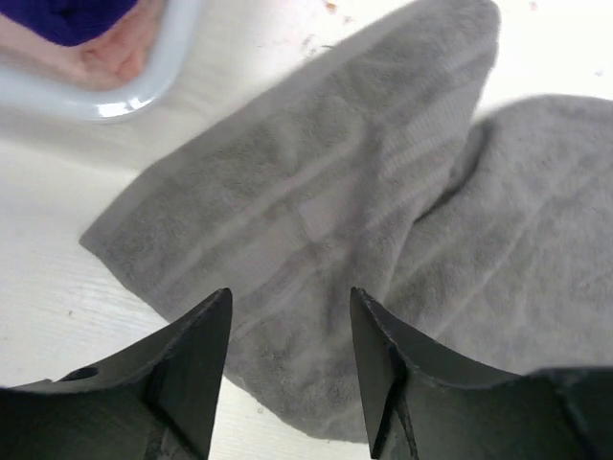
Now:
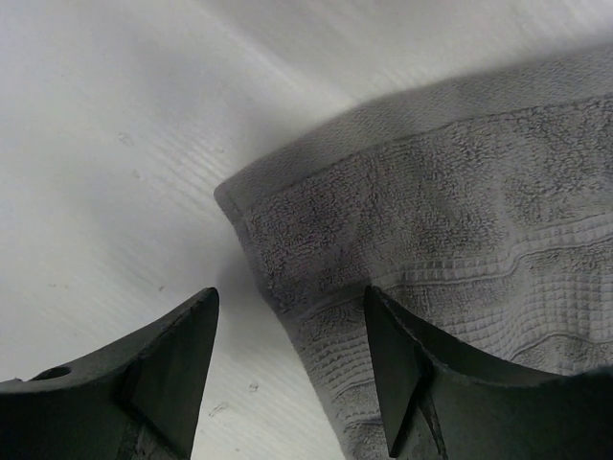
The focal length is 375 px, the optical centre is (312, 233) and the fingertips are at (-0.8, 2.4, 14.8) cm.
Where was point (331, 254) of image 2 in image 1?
[157, 251]
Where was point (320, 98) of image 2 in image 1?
[120, 176]
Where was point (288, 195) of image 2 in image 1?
[122, 229]
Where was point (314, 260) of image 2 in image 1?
[148, 258]
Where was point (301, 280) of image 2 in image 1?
[146, 272]
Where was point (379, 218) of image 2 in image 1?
[174, 224]
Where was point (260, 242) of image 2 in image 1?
[116, 260]
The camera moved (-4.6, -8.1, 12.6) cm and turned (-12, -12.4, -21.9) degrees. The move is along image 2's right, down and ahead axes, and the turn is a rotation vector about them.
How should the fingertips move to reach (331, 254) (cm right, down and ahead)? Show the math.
In image 1: (157, 251)
Lens distortion: small
Without the rotation = (157, 251) rotated by (12, 12.4, 21.9) degrees = (260, 132)
Disparity in y = 132 - 254 = -122 px
Pixels from centre = 132 - 233 = -101 px
Depth = (focal length * move down - pixels from centre * move ahead) / disparity = (375 * (-8.1) - (-101) * 12.6) / (-122) = (-3037.5 - (-1272.6)) / (-122) = -1764.9 / (-122) = 14.5 cm
Right of the camera = (x - centre x) * depth / focal length = (331 - 312) * 14.5 / 375 = 0.7 cm
Down from the camera = (y - centre y) * depth / focal length = (254 - 233) * 14.5 / 375 = 0.8 cm
From the fingertips = (right, down, depth) - fingertips = (0.7, 0.8, 14.5) - (-0.8, 2.4, 14.8) = (1.5, -1.6, -0.3) cm
Between the fingers? maybe
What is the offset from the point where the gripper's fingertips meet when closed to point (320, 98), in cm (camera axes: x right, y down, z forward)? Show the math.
In image 1: (120, 176)
Lens distortion: small
Without the rotation = (120, 176) rotated by (12, 12.4, 21.9) degrees = (251, 47)
Disparity in x = 251 - 320 = -69 px
Pixels from centre = 251 - 312 = -61 px
Depth = (focal length * move right - pixels from centre * move ahead) / disparity = (375 * (-4.6) - (-61) * 12.6) / (-69) = (-1725 - (-768.6)) / (-69) = -956.4 / (-69) = 13.9 cm
Right of the camera = (x - centre x) * depth / focal length = (320 - 312) * 13.9 / 375 = 0.3 cm
Down from the camera = (y - centre y) * depth / focal length = (98 - 233) * 13.9 / 375 = -5.0 cm
From the fingertips = (right, down, depth) - fingertips = (0.3, -5.0, 13.9) - (-0.8, 2.4, 14.8) = (1.1, -7.4, -0.9) cm
Between the fingers? no
